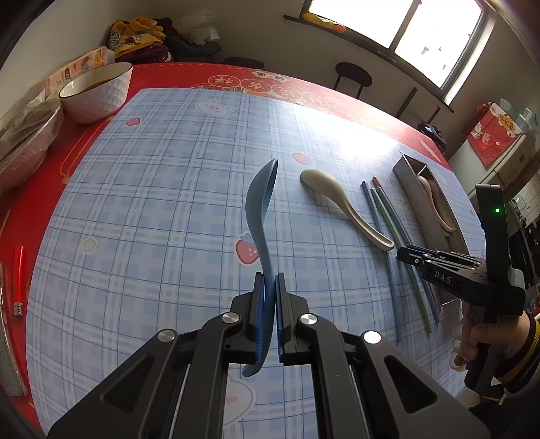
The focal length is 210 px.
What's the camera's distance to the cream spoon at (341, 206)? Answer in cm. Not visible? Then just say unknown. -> 24
